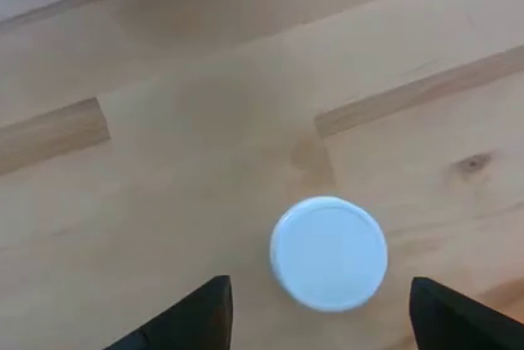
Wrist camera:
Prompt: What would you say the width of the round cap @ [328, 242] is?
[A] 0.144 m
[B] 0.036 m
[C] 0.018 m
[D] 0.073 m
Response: [B]

